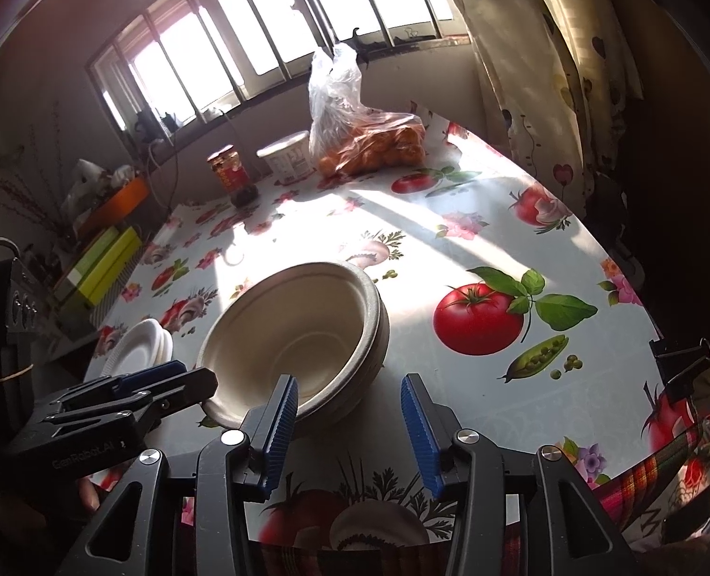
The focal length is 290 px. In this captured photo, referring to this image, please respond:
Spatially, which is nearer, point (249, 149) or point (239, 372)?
point (239, 372)

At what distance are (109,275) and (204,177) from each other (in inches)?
15.92

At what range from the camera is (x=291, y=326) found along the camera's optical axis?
8.84 inches

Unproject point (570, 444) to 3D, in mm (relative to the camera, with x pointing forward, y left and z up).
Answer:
(112, -125, -86)

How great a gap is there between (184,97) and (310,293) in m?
0.872

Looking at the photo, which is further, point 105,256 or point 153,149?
point 153,149

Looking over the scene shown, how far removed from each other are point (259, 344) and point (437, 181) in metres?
0.315

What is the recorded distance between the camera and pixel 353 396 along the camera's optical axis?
0.139m

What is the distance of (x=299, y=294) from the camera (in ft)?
0.720

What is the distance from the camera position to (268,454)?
0.069 m

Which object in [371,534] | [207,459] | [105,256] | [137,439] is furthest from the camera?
[105,256]

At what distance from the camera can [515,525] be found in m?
0.092

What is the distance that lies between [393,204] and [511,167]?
6.54 inches

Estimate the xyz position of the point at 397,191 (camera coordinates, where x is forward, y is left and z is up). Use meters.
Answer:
(0.387, -0.059, 0.136)

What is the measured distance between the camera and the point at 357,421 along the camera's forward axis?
17.5 centimetres

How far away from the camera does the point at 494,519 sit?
0.042 m

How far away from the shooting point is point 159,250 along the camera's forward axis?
23.53 inches

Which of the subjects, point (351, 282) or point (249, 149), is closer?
point (351, 282)

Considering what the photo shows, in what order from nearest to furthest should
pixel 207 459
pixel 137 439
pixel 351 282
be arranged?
pixel 207 459 → pixel 137 439 → pixel 351 282

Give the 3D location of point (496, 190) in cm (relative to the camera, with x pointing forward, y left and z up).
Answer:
(31.3, -17.5, 12.2)

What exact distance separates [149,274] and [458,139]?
0.691 m

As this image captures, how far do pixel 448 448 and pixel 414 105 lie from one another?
0.724 meters

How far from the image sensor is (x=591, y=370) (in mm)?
136
